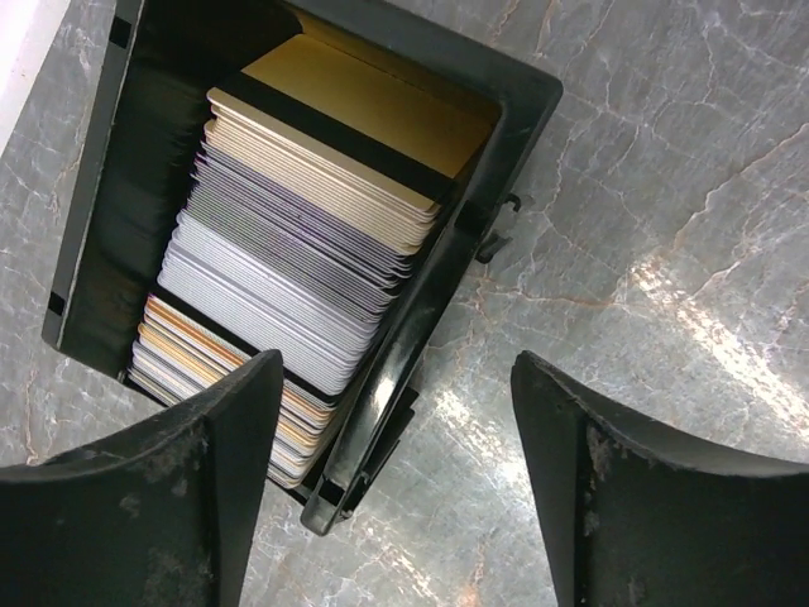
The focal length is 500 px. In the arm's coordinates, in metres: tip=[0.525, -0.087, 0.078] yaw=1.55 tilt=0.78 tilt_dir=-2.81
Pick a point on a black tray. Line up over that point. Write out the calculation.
Black tray: pixel (430, 304)
Where the gripper would land: (395, 363)
Offset right in the picture ≈ 0.013 m
Offset up in the picture ≈ 0.020 m
Picture right, in the arm's axes = (cos(yaw), sin(yaw)) = (cos(1.55), sin(1.55)) = (0.021, 1.000)
Picture up, in the arm's axes = (-sin(yaw), cos(yaw)) = (-1.000, 0.021)
Move = offset right × picture right + offset up × picture up = 0.013 × (0.021, 1.000) + 0.020 × (-1.000, 0.021) = (-0.020, 0.013) m
Goal = tip + move = (0.525, -0.087) + (-0.020, 0.013) = (0.505, -0.074) m
Length of the move = √((-0.020)² + 0.013²) = 0.024 m
Lined up already (within 0.02 m)? 0.024 ≥ 0.02, so no
